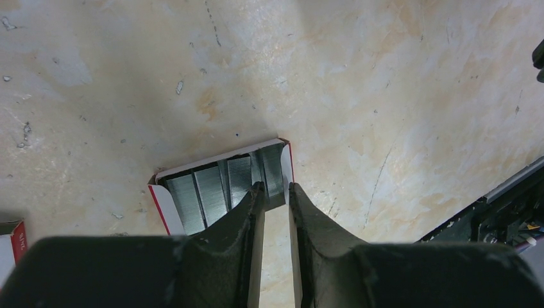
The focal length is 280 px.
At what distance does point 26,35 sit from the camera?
0.319 feet

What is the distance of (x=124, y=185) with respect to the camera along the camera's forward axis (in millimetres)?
133

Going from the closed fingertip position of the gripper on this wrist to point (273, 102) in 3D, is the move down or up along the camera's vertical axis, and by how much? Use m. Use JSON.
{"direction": "up", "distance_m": 0.046}

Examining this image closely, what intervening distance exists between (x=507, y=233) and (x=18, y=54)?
41.1cm

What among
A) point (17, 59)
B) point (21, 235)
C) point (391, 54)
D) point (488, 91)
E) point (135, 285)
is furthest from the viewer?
point (488, 91)

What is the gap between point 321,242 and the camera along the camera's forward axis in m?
0.07

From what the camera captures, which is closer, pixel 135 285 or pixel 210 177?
pixel 135 285

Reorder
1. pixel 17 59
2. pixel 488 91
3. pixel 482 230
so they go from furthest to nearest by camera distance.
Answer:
pixel 482 230 > pixel 488 91 > pixel 17 59

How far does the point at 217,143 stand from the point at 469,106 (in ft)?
0.64

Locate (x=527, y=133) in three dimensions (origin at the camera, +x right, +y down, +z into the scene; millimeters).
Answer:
(240, -19, 262)

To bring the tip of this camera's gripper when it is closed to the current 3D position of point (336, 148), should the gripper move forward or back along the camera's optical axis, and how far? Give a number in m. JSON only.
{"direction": "forward", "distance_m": 0.027}

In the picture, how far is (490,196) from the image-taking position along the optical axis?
11.16 inches

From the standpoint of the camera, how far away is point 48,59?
0.335 ft

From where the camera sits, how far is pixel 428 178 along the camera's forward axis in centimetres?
22.8

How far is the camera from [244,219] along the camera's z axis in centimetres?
9.4

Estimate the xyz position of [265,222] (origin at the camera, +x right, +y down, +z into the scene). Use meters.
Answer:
(-0.007, 0.044, 0.178)

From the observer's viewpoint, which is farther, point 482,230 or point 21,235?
point 482,230

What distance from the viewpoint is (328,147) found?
173 mm

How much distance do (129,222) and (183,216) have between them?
2.8 cm

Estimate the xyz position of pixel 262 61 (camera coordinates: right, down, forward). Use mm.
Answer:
(-7, -45, 134)

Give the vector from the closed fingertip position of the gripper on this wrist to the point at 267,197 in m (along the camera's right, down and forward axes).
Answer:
(-0.005, 0.006, 0.010)

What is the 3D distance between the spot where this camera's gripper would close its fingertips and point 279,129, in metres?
0.03

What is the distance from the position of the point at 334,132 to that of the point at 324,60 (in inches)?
1.74

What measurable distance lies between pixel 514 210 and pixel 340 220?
22.7 centimetres

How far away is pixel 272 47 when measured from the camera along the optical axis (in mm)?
133

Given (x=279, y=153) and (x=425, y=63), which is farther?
(x=425, y=63)

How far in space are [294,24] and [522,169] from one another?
307 mm
